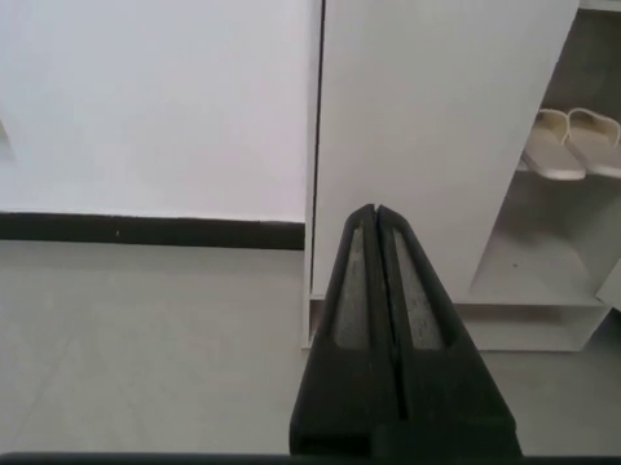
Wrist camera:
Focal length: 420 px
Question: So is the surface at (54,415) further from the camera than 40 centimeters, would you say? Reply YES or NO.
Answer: YES

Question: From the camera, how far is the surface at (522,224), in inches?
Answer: 23 inches

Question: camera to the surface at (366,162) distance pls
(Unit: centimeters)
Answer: 37 centimeters

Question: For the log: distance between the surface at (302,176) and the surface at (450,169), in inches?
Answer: 11 inches

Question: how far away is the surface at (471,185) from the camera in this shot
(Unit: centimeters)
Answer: 39 centimeters

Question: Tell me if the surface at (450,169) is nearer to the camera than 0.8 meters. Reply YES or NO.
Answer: YES

